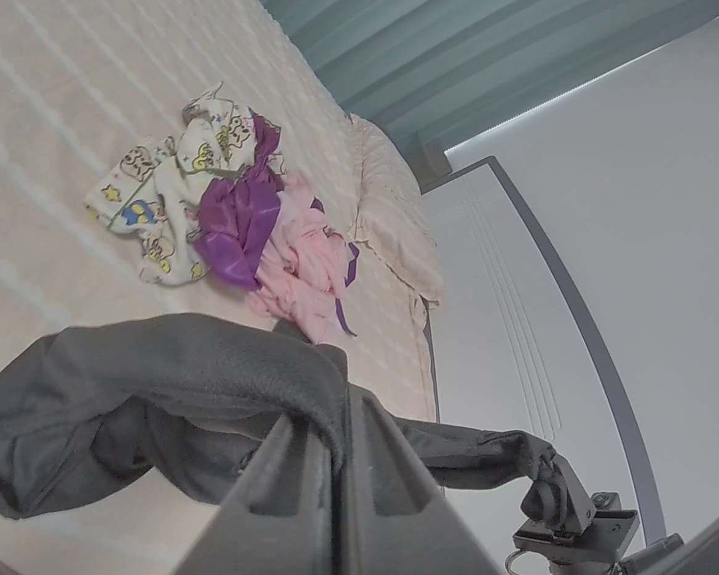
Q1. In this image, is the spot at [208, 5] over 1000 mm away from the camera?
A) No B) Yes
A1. A)

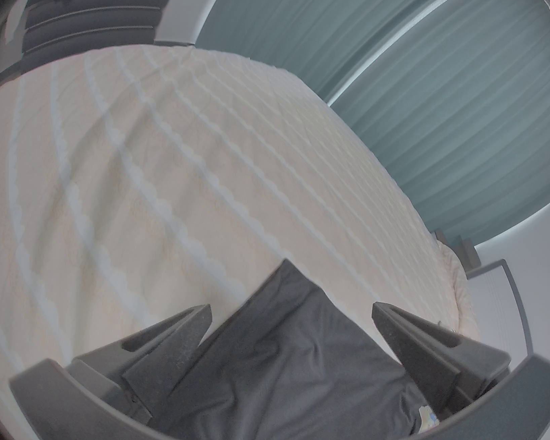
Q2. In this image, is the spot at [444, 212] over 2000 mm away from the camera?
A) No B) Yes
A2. A)

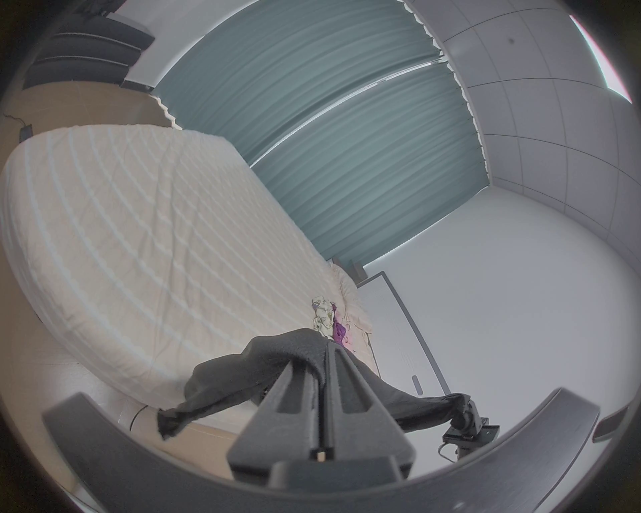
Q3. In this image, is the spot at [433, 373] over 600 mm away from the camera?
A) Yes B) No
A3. A)

